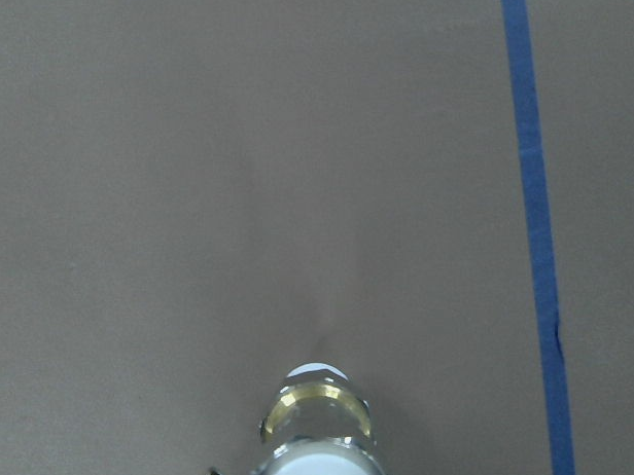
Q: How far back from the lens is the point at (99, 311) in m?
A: 0.205 m.
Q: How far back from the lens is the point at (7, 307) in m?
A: 0.205 m.
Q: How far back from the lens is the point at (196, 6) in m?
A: 0.198 m.
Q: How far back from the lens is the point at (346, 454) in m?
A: 0.133 m.
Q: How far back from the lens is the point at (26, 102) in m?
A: 0.199 m.
